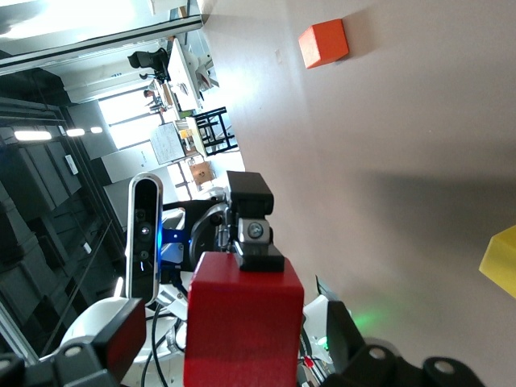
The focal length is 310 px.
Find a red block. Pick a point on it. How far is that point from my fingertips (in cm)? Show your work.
Where the fingertips would meet: pixel (239, 308), depth ≈ 16.4 cm
Red block: pixel (244, 314), depth ≈ 17.0 cm
Ahead = object depth - fingertip depth = 17.0 - 16.4 = 0.6 cm
Right of the fingertips ≈ 0.2 cm
Down from the fingertips ≈ 0.5 cm
Total distance = √(ahead² + right² + down²) = √(0.6² + 0.2² + 0.5²) = 0.8 cm
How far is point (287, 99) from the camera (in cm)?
70.0
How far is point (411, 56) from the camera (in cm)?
34.6
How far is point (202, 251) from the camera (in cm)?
32.7
